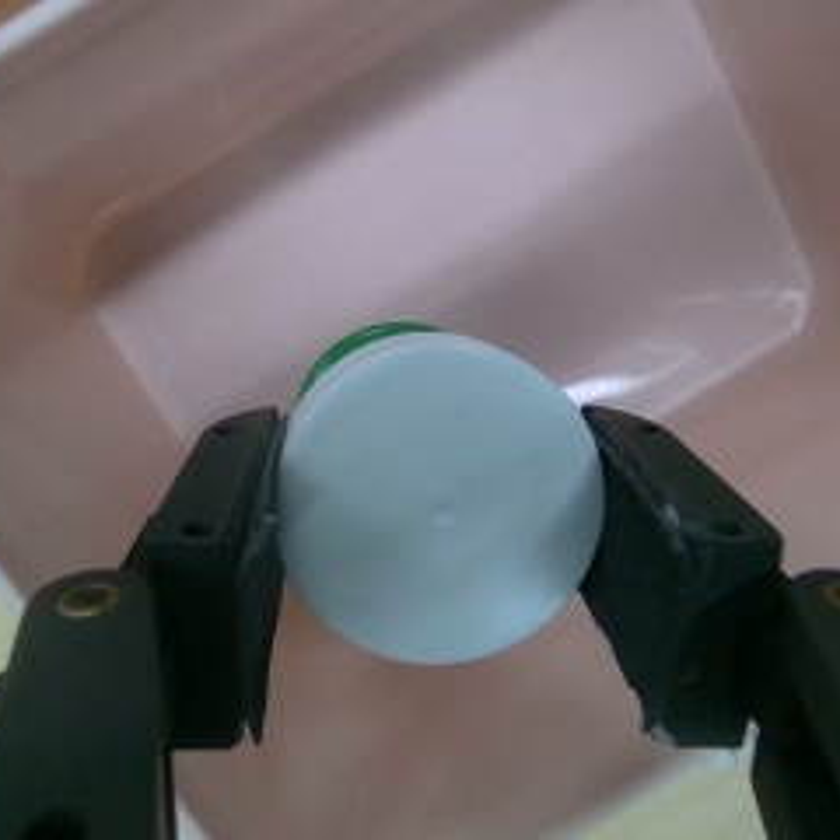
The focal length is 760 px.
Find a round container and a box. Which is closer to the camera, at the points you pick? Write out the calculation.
Round container: pixel (442, 481), depth: about 9.3 cm
Box: pixel (750, 211), depth: about 24.4 cm
Depths: 9.3 < 24.4
Answer: round container
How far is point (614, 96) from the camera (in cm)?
23.2
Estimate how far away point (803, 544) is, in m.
0.176
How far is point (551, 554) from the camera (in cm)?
9.5
